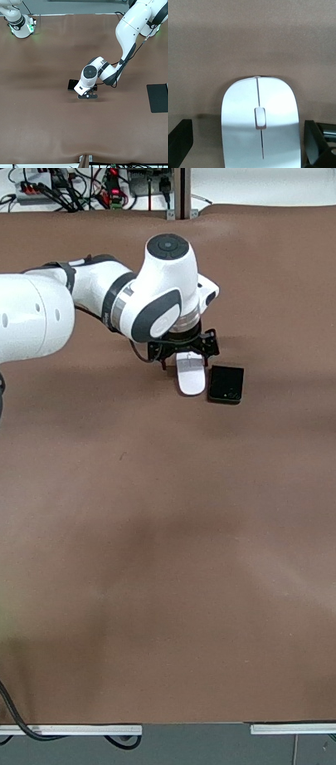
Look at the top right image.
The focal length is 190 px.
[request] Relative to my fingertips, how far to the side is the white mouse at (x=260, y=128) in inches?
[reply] Right 0.4 inches
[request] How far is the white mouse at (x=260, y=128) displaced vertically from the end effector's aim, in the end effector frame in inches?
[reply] Up 0.6 inches
